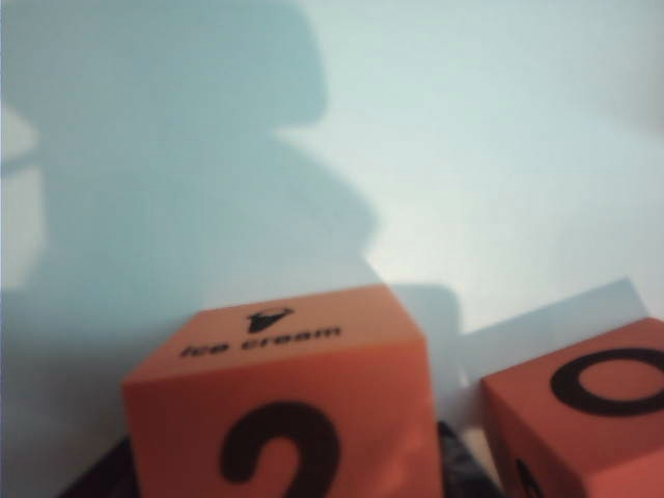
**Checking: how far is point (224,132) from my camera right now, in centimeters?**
Depth: 12.4 centimeters.

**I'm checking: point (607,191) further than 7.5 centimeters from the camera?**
yes

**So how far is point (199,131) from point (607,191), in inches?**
That's roughly 4.4 inches.

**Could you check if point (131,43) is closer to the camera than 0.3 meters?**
yes

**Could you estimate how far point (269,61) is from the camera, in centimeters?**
12.3 centimeters from the camera.

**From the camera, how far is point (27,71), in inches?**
About 4.7 inches from the camera.

